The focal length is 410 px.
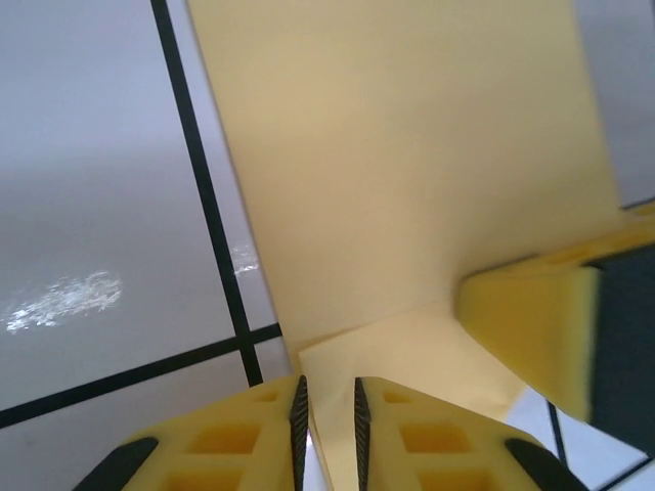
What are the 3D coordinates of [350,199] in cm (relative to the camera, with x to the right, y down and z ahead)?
(0.7, -1.4, 12.1)

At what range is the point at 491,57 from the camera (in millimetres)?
140

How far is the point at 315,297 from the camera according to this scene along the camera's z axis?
4.59 inches

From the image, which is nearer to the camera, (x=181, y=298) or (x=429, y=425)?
(x=429, y=425)

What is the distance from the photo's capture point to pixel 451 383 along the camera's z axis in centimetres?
13.2

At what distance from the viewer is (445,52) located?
0.436 feet

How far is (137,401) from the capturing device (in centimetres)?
10.0

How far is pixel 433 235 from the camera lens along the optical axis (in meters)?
0.13

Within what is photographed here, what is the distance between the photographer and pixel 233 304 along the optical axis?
4.27 inches

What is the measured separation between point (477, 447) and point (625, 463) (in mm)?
148

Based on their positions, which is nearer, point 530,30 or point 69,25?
point 69,25

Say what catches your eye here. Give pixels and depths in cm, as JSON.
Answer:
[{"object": "paper", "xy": [409, 153], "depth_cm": 12.8}]

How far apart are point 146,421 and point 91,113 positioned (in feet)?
0.25

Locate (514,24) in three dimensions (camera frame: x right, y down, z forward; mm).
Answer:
(68, -80, 143)

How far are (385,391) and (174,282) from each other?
0.193 feet

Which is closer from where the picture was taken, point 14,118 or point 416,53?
point 14,118

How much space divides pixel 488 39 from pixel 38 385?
168 mm

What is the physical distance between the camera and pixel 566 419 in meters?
0.15
